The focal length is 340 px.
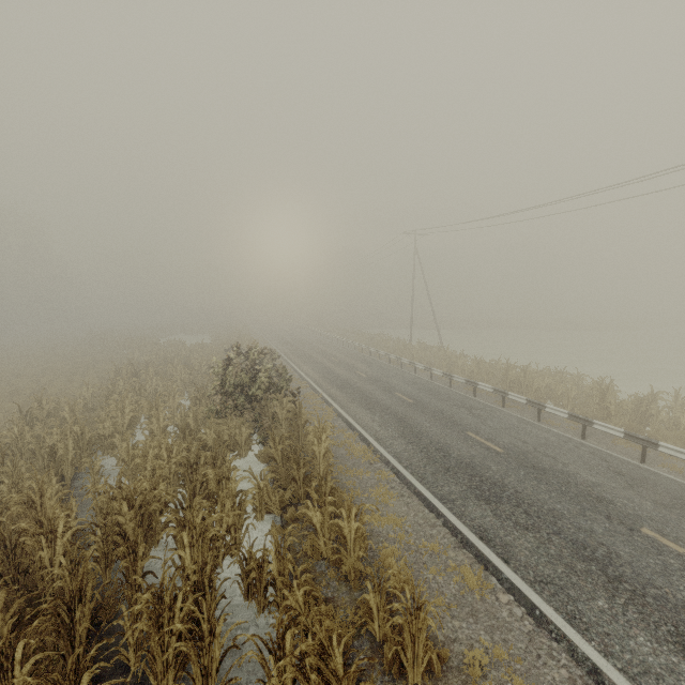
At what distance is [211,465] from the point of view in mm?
8922

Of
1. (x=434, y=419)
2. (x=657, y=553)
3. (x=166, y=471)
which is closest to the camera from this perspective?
(x=657, y=553)

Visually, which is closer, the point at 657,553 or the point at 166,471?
the point at 657,553

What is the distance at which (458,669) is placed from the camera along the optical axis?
16.5ft

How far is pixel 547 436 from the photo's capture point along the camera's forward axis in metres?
12.9

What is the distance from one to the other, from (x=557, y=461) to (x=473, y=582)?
6118 millimetres

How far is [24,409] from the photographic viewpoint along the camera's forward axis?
53.7 ft

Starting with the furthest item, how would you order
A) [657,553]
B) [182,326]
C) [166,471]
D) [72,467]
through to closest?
[182,326]
[72,467]
[166,471]
[657,553]

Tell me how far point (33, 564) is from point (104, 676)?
216cm

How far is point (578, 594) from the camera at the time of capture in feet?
19.8

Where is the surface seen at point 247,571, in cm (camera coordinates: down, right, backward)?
(424, -176, -636)

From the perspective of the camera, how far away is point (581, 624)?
18.1ft

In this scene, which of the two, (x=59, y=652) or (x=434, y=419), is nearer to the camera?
(x=59, y=652)

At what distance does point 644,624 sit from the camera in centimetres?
546

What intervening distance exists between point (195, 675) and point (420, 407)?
13032 mm

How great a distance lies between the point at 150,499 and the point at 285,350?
27.4m

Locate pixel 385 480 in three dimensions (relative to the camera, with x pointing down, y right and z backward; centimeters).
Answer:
(411, 130, -1023)

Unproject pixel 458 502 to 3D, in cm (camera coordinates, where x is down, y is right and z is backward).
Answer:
(411, 298, -879)

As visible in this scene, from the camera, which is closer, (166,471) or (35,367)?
(166,471)

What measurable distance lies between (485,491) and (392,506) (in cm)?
256
